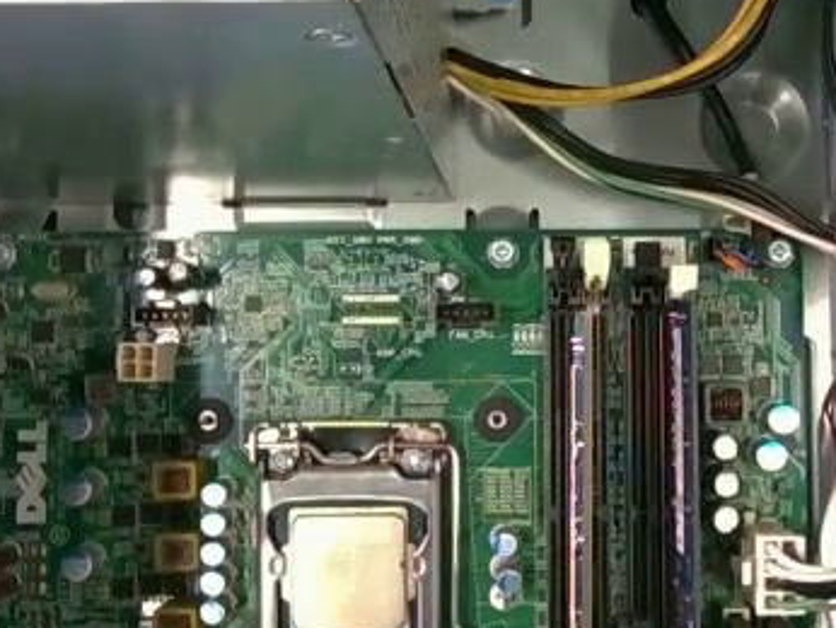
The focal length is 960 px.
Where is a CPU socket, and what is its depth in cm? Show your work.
Pixel: (353, 510)
Edge pixels: (262, 560), (443, 560)
Apparent size = 443 - 262 = 181 px
Real size ~ 4.6 cm
Depth = focal length * real size / apparent size = 960 * 4.6 / 181 = 24.4 cm
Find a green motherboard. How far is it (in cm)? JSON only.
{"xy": [187, 423], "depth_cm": 24.9}
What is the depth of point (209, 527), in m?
0.24
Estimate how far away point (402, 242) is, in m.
0.25
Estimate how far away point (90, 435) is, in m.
0.25
